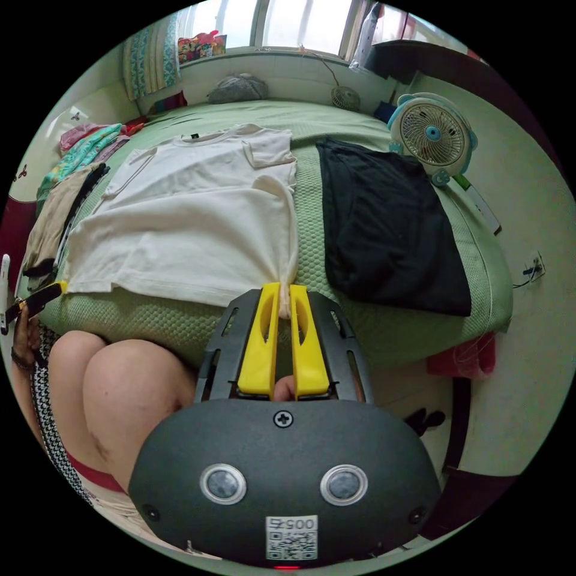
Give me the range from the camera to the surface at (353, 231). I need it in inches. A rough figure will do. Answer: The camera is 7 inches from the surface at (353, 231).
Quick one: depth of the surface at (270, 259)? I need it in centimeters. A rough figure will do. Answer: The camera is 16 centimeters from the surface at (270, 259).
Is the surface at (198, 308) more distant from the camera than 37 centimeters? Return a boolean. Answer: false
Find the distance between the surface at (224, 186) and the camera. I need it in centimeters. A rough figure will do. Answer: I'd say 21 centimeters.
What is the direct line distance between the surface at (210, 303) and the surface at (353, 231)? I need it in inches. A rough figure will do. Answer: Close to 6 inches.
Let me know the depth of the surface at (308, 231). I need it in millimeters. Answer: Roughly 187 millimeters from the viewpoint.
